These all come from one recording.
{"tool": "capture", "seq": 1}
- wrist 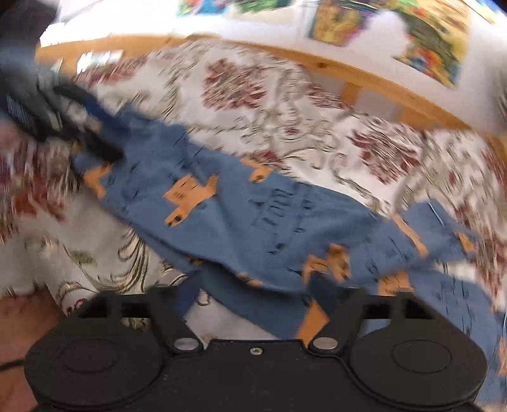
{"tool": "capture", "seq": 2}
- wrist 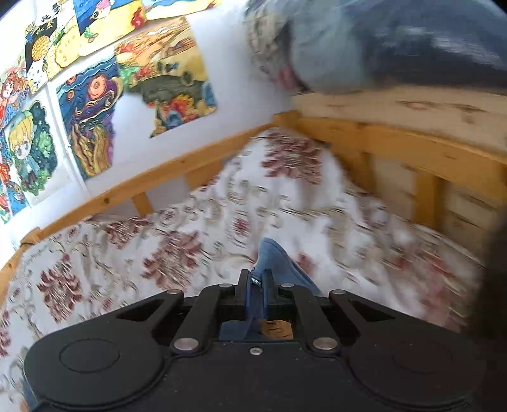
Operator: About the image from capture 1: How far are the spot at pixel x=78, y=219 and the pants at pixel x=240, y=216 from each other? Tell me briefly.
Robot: Approximately 16.7 centimeters.
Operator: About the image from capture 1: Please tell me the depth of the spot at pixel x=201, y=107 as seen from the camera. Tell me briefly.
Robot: Roughly 41.8 centimeters from the viewpoint.
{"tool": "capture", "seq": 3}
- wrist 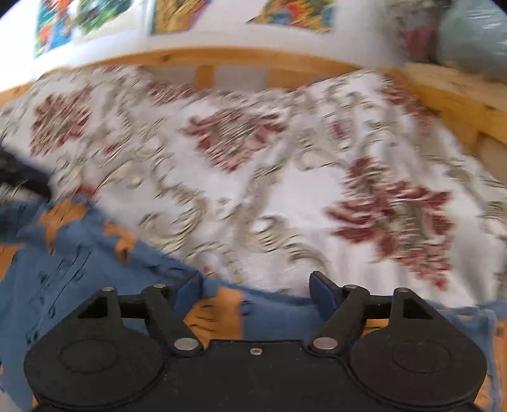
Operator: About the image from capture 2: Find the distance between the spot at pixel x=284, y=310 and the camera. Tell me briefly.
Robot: It's roughly 8.5 centimeters from the lens.
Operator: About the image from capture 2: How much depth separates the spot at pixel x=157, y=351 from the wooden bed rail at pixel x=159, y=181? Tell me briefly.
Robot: 62.9 centimeters more distance.
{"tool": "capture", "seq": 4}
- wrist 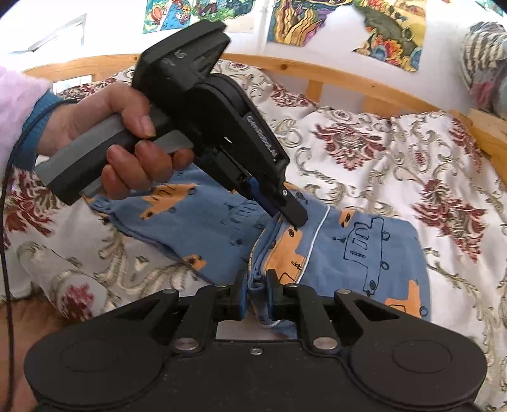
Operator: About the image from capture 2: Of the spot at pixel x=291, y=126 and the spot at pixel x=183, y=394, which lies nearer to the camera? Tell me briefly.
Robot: The spot at pixel x=183, y=394 is closer to the camera.
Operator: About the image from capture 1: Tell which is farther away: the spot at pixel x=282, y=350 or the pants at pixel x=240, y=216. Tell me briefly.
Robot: It would be the pants at pixel x=240, y=216.
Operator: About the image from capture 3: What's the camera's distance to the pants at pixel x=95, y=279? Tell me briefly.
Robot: Looks like 14.7 centimeters.
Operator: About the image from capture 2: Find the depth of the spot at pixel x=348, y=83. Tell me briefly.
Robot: I'd estimate 33.8 centimeters.
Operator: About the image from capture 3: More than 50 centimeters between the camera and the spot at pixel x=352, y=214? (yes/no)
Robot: No.
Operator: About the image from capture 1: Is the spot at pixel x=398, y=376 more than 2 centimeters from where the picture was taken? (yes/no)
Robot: Yes.
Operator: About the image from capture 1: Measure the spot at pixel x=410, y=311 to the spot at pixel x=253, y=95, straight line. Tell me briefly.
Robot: Just about 50.7 centimeters.
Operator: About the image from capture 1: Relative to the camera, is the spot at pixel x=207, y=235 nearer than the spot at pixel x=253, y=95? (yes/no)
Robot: Yes.
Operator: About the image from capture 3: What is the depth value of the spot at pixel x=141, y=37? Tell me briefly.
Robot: Approximately 48.8 centimeters.
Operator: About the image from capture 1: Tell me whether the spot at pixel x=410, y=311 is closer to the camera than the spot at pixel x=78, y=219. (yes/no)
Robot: Yes.
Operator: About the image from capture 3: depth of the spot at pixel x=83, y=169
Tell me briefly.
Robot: 27.7 centimeters from the camera.
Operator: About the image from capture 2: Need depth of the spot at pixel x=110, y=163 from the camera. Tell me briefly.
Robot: I'd estimate 67.2 centimeters.
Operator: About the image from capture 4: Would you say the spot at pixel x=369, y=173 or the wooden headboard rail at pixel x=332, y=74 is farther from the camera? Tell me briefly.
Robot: I'd go with the wooden headboard rail at pixel x=332, y=74.
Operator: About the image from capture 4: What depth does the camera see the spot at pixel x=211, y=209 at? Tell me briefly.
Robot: Around 25.9 centimeters.
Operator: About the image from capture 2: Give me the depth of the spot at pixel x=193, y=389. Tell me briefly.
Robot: I'd say 4.1 centimeters.
